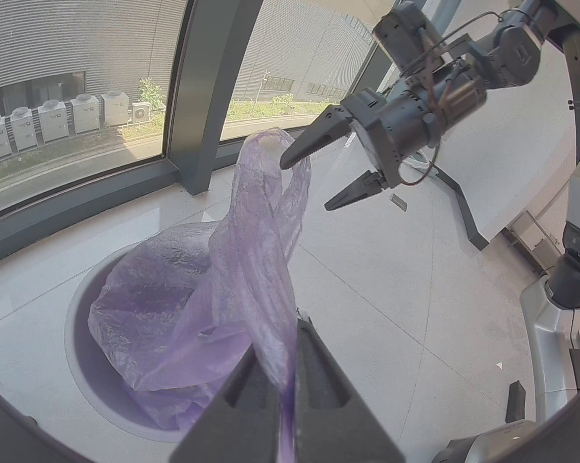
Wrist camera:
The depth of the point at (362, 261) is 30 inches.
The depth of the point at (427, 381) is 21 inches.
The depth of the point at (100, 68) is 12 inches.
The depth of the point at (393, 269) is 32 inches.
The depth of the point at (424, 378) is 22 inches.
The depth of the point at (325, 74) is 43 inches.
